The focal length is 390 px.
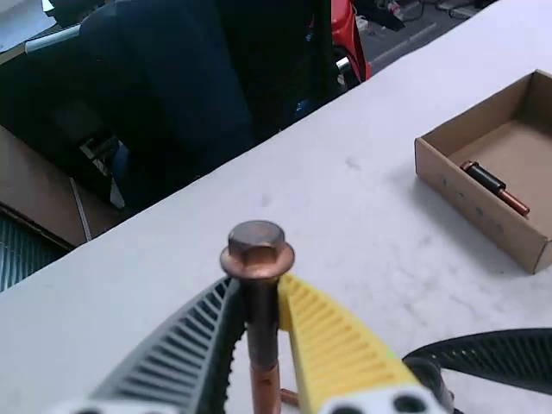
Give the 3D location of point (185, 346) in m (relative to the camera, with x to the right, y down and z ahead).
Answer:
(-0.022, 0.032, 0.092)

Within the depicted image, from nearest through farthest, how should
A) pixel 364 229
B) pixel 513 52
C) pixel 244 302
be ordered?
pixel 244 302, pixel 364 229, pixel 513 52

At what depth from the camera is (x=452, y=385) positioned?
293 mm

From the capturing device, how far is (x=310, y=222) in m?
0.45

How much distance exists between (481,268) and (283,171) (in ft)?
0.90

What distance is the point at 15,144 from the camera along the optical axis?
1.79 m

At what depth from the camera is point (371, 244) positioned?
0.40 m

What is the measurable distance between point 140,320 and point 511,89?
479 mm

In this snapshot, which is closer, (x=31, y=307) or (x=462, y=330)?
(x=462, y=330)

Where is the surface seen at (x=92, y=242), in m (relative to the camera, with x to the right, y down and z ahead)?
(-0.273, 0.050, 0.578)

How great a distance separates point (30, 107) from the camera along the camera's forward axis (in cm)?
189.6

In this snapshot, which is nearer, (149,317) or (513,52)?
(149,317)

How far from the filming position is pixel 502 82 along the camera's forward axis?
0.51 meters

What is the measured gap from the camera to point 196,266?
1.544 ft

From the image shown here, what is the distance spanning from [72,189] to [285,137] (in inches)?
70.16

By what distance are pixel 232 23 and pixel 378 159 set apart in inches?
13.69

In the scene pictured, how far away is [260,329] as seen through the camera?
131mm
